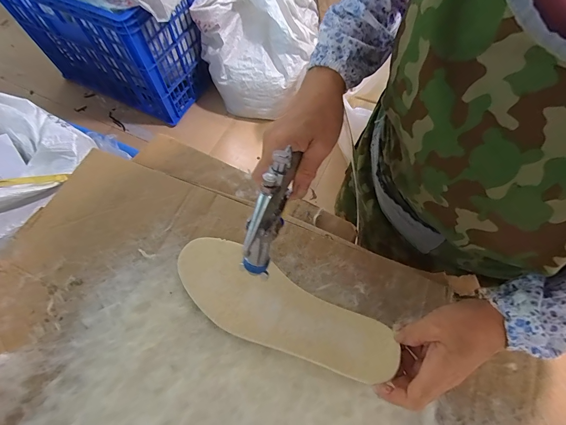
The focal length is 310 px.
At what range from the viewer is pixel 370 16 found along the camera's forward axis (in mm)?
298

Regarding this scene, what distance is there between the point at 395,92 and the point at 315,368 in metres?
0.294

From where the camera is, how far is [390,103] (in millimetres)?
286

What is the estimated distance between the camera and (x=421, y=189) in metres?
0.282

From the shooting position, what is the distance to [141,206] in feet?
1.401

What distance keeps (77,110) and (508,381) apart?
1778 millimetres

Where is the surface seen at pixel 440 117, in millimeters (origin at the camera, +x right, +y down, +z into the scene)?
(115, -70, 223)

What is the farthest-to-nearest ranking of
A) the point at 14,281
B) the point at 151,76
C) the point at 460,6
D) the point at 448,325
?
the point at 151,76 → the point at 14,281 → the point at 448,325 → the point at 460,6

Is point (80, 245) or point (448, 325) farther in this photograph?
point (80, 245)

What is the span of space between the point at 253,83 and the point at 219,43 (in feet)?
0.646

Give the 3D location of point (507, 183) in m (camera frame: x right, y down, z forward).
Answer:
(0.146, -0.019, 0.198)

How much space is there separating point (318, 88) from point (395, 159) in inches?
4.58

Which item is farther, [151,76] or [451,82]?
[151,76]

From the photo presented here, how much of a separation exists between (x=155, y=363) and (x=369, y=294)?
0.849 ft

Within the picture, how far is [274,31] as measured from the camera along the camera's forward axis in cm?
121.2

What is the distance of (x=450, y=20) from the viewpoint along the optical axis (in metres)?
0.195

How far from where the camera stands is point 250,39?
4.051ft

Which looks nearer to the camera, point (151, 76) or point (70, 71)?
point (151, 76)

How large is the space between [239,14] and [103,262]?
1.191m

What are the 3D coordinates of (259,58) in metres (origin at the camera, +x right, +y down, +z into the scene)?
(-0.094, -0.621, 1.231)

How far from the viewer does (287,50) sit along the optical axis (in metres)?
1.201

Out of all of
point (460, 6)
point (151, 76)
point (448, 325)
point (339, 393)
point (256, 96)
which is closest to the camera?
point (460, 6)

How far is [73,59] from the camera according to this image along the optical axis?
1318mm
